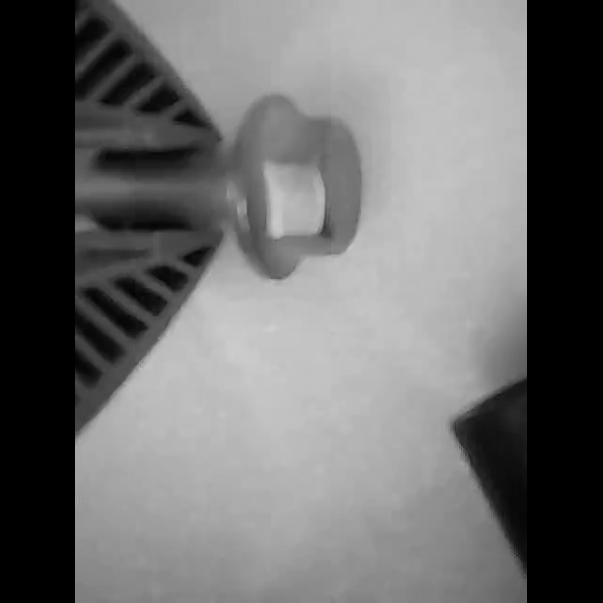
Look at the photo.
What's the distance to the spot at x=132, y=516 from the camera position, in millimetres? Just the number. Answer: 115
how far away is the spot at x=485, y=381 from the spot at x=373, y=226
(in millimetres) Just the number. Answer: 68
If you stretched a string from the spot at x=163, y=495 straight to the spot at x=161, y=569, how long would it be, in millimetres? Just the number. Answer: 21
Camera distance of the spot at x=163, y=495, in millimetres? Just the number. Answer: 117
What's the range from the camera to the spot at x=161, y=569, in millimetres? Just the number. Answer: 118
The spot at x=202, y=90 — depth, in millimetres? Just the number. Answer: 112
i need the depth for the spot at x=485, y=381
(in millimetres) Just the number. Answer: 149
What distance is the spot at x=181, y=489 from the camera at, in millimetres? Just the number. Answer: 119
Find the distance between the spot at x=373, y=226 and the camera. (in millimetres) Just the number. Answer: 131
